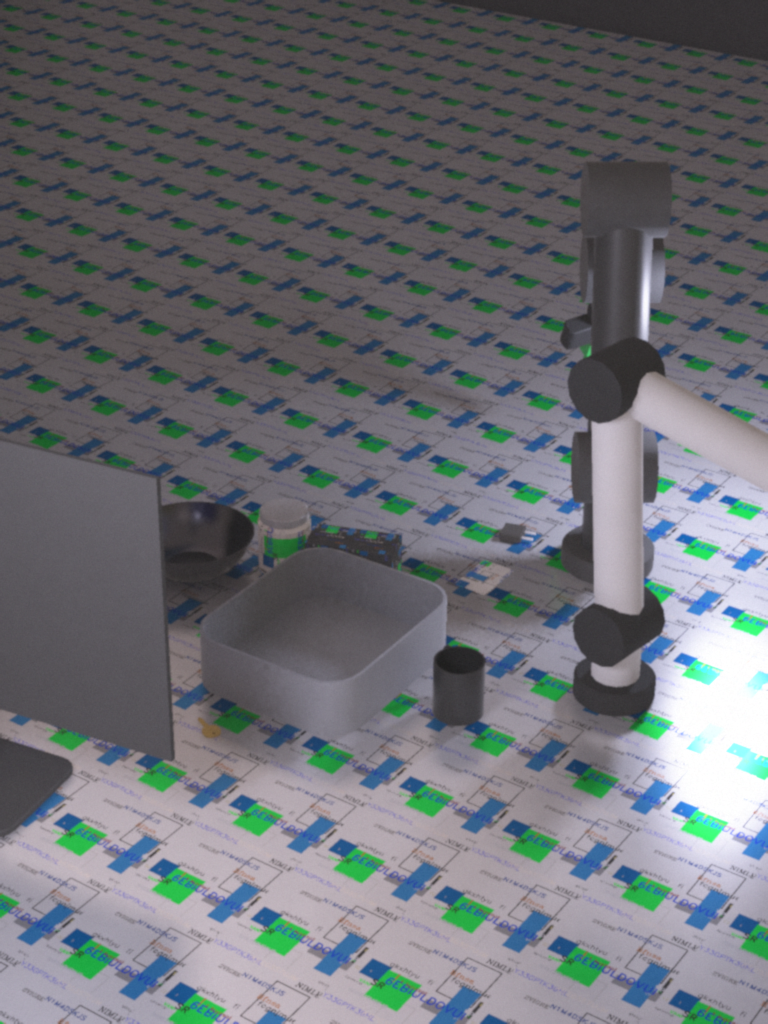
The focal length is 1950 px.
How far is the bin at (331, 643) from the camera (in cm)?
268.9
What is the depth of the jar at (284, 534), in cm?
297.3
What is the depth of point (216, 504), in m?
2.994
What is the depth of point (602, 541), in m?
2.529
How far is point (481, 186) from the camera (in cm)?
443.0
